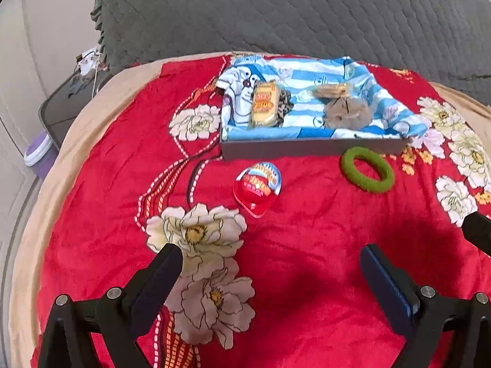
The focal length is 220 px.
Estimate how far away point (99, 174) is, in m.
0.269
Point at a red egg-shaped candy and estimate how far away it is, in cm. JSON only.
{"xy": [258, 187], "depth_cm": 25.3}
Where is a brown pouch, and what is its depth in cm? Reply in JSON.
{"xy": [347, 112], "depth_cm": 33.9}
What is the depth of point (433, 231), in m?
0.239
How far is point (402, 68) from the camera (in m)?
0.634
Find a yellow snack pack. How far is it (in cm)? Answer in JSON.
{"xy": [265, 103], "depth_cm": 32.5}
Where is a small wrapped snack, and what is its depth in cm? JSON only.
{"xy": [329, 90], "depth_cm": 37.0}
